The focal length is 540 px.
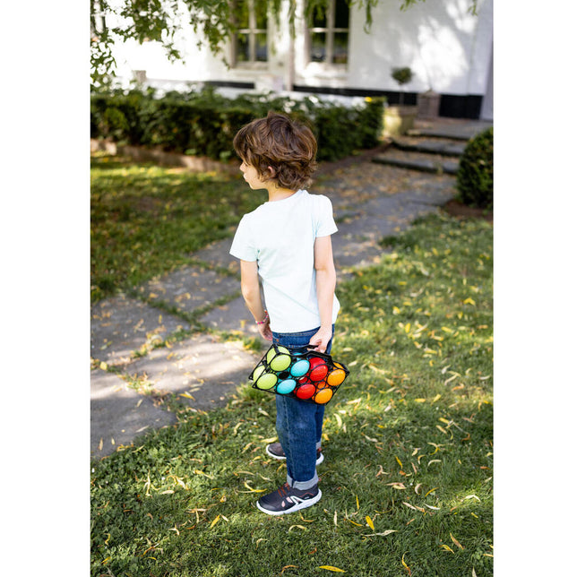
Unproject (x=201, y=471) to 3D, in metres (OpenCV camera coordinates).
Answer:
(-0.41, 0.85, 2.51)

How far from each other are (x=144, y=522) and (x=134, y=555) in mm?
160

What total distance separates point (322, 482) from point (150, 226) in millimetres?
4058

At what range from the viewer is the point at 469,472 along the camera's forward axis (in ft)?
8.26

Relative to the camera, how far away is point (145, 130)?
908 cm

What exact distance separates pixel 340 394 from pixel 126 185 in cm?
553

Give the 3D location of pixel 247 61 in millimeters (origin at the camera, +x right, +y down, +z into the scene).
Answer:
(-1131, -6305, 14973)

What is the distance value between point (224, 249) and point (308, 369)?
11.5 feet

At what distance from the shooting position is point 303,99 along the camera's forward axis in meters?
8.28

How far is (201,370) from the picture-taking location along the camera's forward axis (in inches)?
132

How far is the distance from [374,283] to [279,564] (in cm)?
278

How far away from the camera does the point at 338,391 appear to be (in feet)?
10.1

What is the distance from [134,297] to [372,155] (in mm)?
6096

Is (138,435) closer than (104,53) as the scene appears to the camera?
Yes

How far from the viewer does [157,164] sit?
891 centimetres

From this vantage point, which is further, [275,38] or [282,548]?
[275,38]

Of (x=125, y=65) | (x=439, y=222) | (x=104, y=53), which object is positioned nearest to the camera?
(x=104, y=53)

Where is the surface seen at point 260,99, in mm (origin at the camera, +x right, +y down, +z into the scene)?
(-443, -2977, 8475)

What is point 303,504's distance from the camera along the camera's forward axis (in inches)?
90.3

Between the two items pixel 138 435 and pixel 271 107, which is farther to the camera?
pixel 271 107

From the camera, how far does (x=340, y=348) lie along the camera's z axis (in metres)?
3.50

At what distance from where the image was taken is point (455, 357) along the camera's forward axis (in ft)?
11.3

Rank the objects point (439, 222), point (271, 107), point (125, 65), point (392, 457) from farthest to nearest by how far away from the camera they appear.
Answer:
1. point (271, 107)
2. point (439, 222)
3. point (125, 65)
4. point (392, 457)
